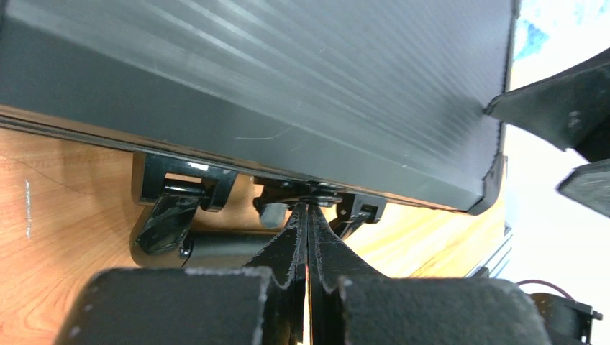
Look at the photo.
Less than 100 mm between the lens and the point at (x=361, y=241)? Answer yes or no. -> no
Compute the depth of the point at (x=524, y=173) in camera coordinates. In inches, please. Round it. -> 27 in
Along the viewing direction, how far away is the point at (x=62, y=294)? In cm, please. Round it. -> 13 cm
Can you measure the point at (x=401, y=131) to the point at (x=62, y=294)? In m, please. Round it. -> 0.16 m
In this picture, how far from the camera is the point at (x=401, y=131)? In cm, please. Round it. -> 13 cm
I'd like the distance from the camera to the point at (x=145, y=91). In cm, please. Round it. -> 7 cm
